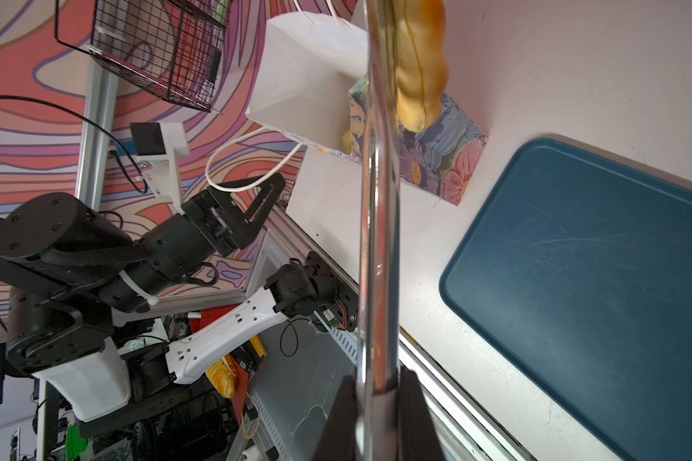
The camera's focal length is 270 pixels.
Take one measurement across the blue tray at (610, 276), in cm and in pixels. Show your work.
True span ≈ 28.5 cm
Edges: (588, 429), (681, 188)
Apparent span = √((681 - 588)² + (429 - 188)²) = 258 px
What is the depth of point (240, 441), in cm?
78.9
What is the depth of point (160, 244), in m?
0.28
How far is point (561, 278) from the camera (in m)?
0.36
